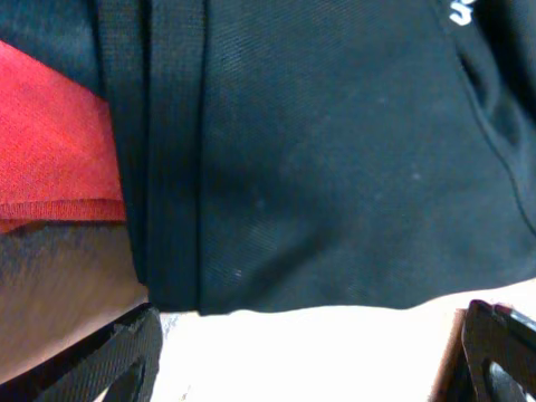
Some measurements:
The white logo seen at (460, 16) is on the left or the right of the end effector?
right
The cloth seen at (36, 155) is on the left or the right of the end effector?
left
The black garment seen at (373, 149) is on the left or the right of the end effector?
right
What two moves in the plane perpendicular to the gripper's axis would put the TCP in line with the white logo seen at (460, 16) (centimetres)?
right by 5.3 and up by 7.7
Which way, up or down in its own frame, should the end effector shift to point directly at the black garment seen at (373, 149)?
up
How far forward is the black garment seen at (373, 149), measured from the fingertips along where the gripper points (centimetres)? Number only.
3.7
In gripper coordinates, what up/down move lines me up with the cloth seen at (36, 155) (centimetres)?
up by 4.4
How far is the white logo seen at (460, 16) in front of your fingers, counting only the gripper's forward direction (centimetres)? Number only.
7.0
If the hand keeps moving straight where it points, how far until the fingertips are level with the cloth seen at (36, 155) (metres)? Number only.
0.011
